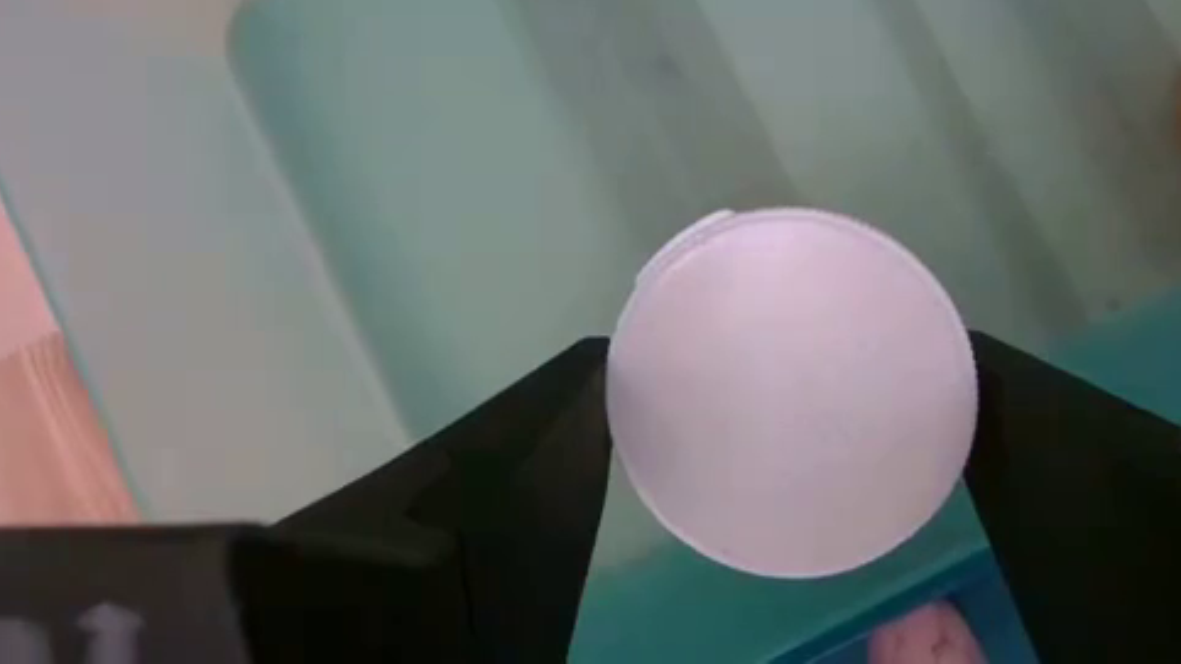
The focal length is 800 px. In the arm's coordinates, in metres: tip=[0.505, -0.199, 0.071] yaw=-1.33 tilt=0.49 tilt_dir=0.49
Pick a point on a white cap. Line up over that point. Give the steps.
White cap: at (790, 356)
Where the gripper would land: (776, 368)
Offset right in the picture ≈ 0.003 m
Offset up in the picture ≈ 0.002 m
Picture right, in the arm's axes = (cos(yaw), sin(yaw)) = (cos(-1.33), sin(-1.33)) = (0.238, -0.971)
Picture up, in the arm's axes = (-sin(yaw), cos(yaw)) = (0.971, 0.238)
Move = offset right × picture right + offset up × picture up = 0.003 × (0.238, -0.971) + 0.002 × (0.971, 0.238) = (0.003, -0.002) m
Goal = tip + move = (0.505, -0.199) + (0.003, -0.002) = (0.508, -0.201) m
Length of the move = √(0.003² + (-0.002)²) = 0.004 m
Lined up already (within 0.02 m)? 0.004 < 0.02, so yes
